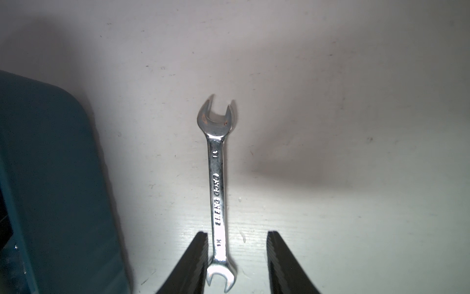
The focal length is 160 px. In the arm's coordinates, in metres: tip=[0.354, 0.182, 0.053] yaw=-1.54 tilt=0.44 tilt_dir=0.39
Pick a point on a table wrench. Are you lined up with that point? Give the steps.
Table wrench: pixel (217, 183)
Where the gripper would land: (243, 209)
Offset right in the picture ≈ -0.020 m
Offset up in the picture ≈ 0.021 m
Picture right, in the arm's axes = (cos(yaw), sin(yaw)) = (cos(-1.54), sin(-1.54)) = (0.031, -1.000)
Picture up, in the arm's axes = (-sin(yaw), cos(yaw)) = (1.000, 0.031)
Move = offset right × picture right + offset up × picture up = -0.020 × (0.031, -1.000) + 0.021 × (1.000, 0.031) = (0.020, 0.021) m
Goal = tip + move = (0.354, 0.182) + (0.020, 0.021) = (0.374, 0.203) m
Distance to move = √(0.020² + 0.021²) = 0.029 m
Lined up (within 0.02 m)? 0.029 ≥ 0.02, so no
